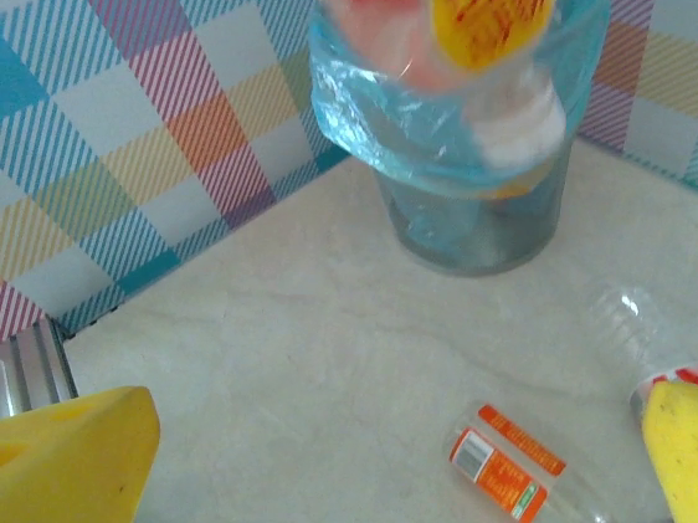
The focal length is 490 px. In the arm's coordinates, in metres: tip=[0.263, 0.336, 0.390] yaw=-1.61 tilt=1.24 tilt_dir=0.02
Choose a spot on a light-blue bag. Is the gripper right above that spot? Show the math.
Light-blue bag: pixel (373, 113)
Where the gripper would land: below the picture
Error right in the picture: about -0.038 m
Error up in the picture: about 0.309 m
Picture right, in the arm's axes = (cos(yaw), sin(yaw)) = (cos(-1.61), sin(-1.61)) = (-0.039, -0.999)
Picture up, in the arm's axes = (-sin(yaw), cos(yaw)) = (0.999, -0.039)
Move = error right * picture right + error up * picture up = -0.038 * (-0.039, -0.999) + 0.309 * (0.999, -0.039) = (0.310, 0.026) m
Target = tip + move = (0.263, 0.336) + (0.310, 0.026) = (0.573, 0.362) m
Length of the move = sqrt(0.310^2 + 0.026^2) = 0.311 m
Lined up (within 0.02 m)? 0.311 >= 0.02, so no
